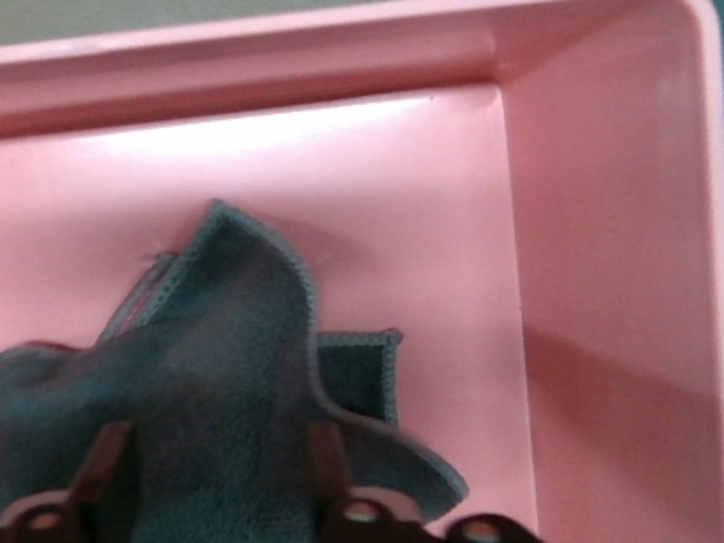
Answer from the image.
Prompt: What forward distance along the tool axis separates the fingertips from the cloth seen at 210,364? Write numbers in words.
Response: two inches

Prompt: What forward advance puts the fingertips level with the bin seen at 489,166? Write numbers in words.
Response: four inches

Prompt: How far left or right of the fingertips is the bin seen at 489,166? Write numbers in words.
Response: right four inches

